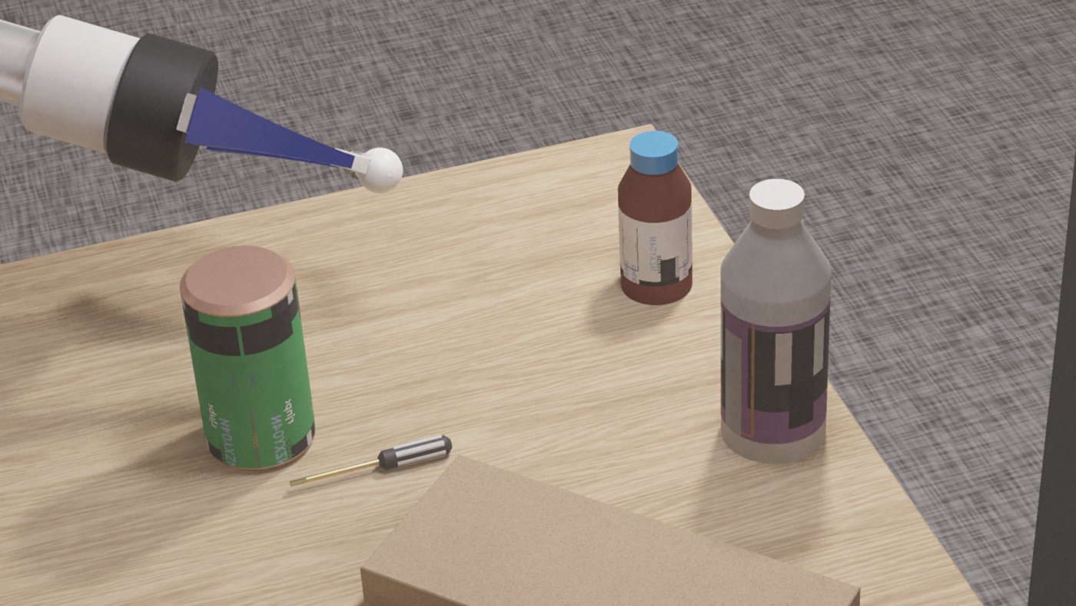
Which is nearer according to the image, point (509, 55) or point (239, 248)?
point (239, 248)

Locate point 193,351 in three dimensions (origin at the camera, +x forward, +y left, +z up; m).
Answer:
(1.364, 0.198, -0.028)

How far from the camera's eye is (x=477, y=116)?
2.892m

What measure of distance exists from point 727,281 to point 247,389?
28.2 cm

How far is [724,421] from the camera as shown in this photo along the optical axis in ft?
4.568

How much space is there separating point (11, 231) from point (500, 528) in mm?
1560

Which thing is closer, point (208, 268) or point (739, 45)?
point (208, 268)

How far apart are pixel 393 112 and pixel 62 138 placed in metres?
1.480

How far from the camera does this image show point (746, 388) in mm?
1358

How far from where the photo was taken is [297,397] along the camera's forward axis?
54.46 inches

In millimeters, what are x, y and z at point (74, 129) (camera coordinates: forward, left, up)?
(1423, 278, 104)

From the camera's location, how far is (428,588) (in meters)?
1.275

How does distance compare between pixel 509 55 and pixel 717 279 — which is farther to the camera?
pixel 509 55

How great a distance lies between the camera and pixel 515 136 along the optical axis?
285.2 centimetres

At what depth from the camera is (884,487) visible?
4.471ft

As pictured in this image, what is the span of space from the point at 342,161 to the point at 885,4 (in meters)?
1.768

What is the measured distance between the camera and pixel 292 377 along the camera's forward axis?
1372 millimetres

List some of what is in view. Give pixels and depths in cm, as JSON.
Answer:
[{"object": "bottle", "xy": [655, 222], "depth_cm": 147.5}, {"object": "screwdriver", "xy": [393, 457], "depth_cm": 138.9}]
